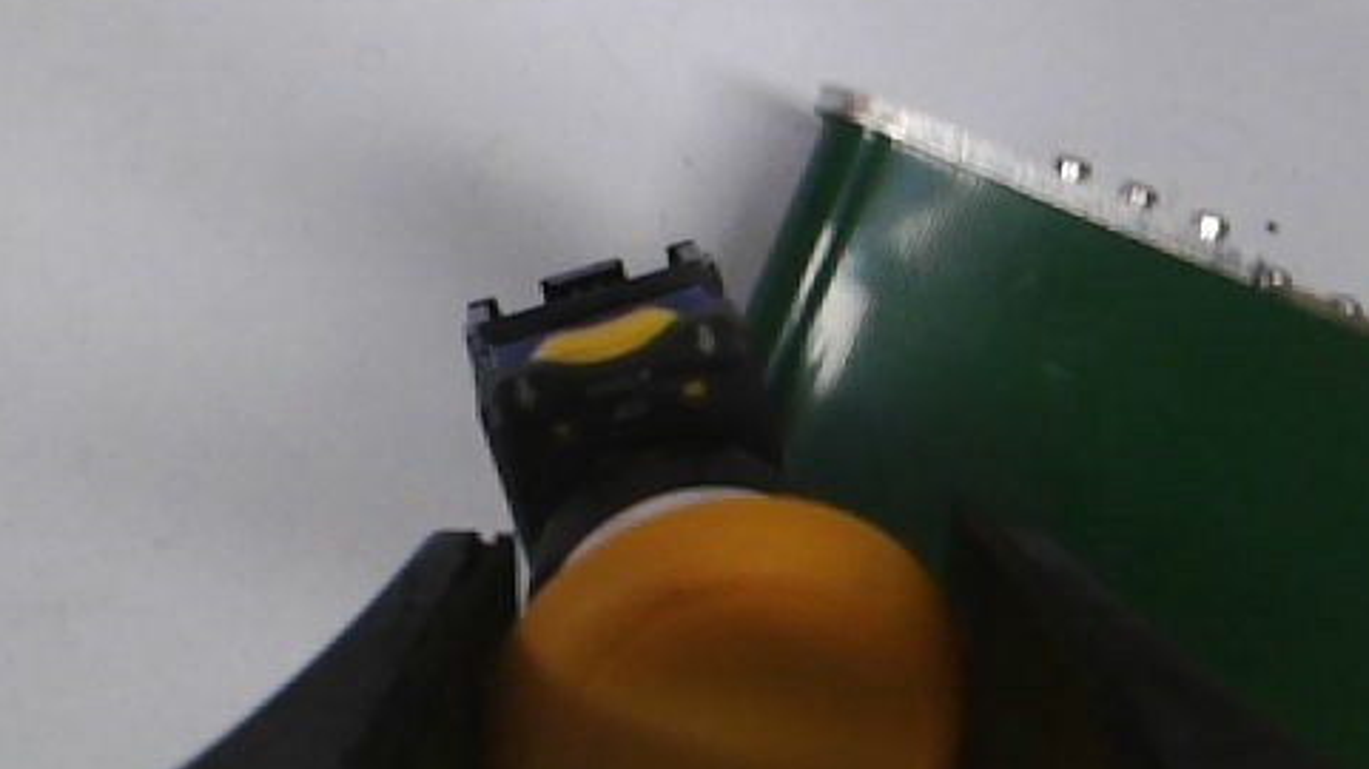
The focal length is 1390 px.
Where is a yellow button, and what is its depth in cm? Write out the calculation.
Location: (727, 702)
Endpoints: (490, 720), (957, 720)
Apparent span = 957 - 490 = 467 px
Physical span ≈ 3.6 cm
Distance = focal length · physical span / apparent span = 1390 · 3.6 / 467 = 10.7 cm
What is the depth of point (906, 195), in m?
0.24
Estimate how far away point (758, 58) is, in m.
0.30
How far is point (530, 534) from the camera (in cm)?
14.3
